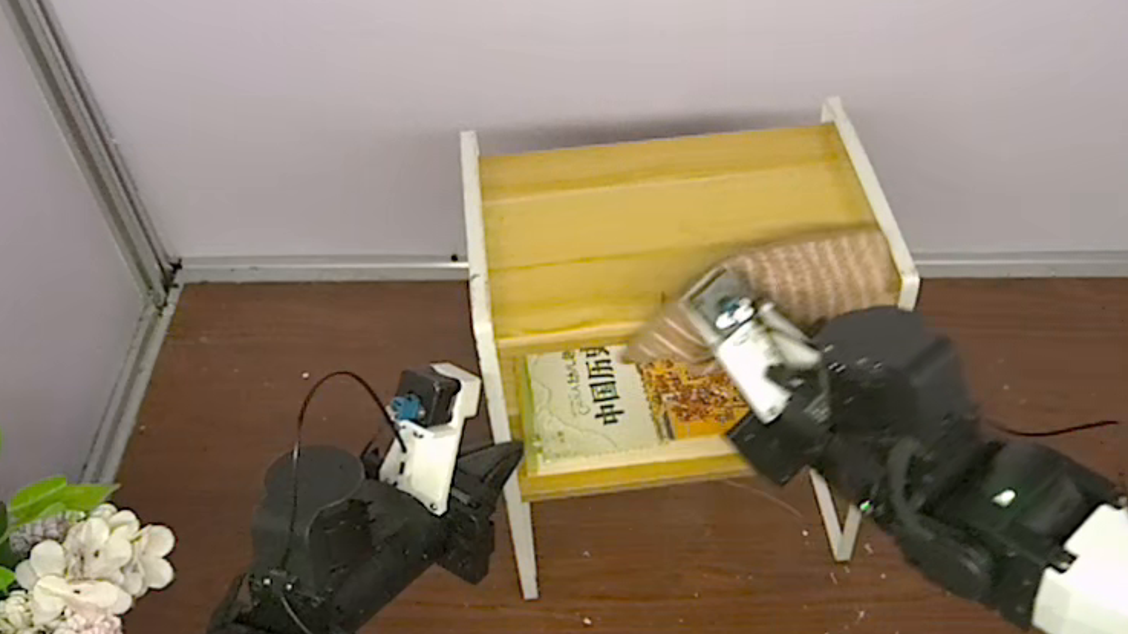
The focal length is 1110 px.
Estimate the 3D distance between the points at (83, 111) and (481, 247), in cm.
56.4
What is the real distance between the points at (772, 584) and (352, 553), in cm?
45.8
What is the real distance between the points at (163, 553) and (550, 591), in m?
0.367
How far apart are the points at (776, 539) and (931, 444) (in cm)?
47.7
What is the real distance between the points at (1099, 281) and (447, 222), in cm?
81.2
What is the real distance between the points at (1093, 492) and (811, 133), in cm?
41.3
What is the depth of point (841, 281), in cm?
72.0
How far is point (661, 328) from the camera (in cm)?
71.9
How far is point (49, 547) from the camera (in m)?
0.667
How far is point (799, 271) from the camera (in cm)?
71.1
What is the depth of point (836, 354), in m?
0.563
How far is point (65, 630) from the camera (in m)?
0.660
